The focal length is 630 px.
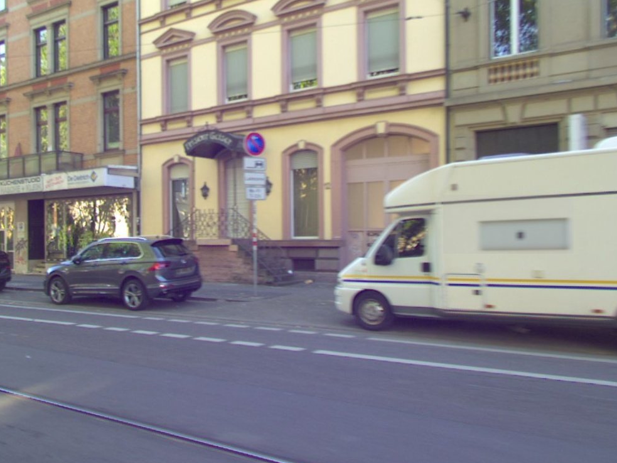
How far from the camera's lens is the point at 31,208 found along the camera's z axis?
25.3m

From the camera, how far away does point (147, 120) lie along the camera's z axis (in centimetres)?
2183

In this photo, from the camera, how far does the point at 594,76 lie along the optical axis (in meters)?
15.1

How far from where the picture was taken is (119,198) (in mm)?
22439

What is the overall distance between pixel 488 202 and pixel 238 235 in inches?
446

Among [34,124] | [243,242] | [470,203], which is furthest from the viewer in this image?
[34,124]

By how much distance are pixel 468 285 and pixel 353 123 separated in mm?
8836

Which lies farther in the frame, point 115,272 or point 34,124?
point 34,124

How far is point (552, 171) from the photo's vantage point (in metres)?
9.52

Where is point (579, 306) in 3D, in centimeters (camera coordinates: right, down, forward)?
(366, 101, 945)

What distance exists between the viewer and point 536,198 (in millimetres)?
9603

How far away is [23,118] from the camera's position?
82.9ft

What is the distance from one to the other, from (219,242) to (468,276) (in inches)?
389

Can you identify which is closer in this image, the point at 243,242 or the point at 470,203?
the point at 470,203

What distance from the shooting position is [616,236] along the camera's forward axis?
9.20 metres

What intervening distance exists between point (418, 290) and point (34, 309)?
977 cm

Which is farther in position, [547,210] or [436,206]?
[436,206]

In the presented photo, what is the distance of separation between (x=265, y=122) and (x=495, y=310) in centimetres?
1115

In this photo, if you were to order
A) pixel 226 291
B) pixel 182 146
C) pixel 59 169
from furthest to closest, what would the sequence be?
pixel 59 169, pixel 182 146, pixel 226 291

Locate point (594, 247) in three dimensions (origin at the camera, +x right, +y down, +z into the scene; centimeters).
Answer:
(380, 22, 932)

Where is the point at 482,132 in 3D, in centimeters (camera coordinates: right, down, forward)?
(422, -239, 1665)

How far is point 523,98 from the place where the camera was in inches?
620

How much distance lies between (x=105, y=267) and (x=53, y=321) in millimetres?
2363
